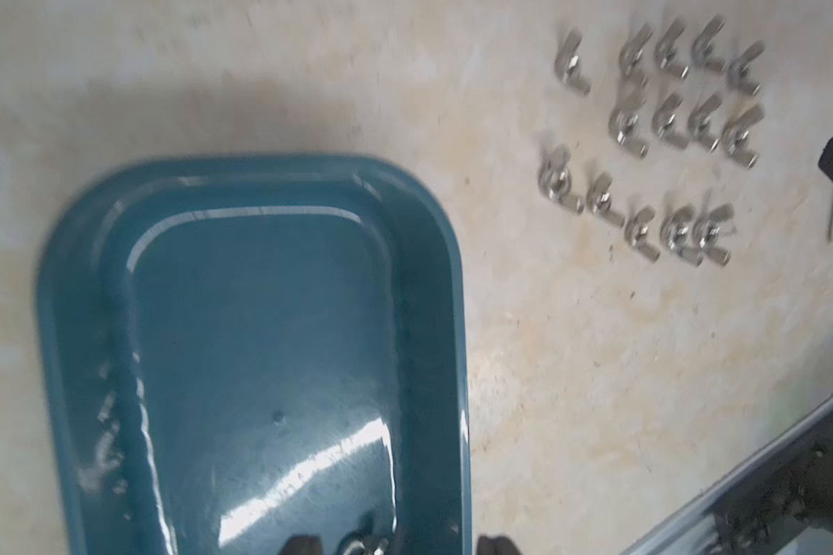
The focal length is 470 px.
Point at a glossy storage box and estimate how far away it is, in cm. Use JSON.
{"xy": [249, 293], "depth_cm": 24.2}
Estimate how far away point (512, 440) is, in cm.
30.5
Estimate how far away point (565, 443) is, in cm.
31.9
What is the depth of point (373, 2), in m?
0.247
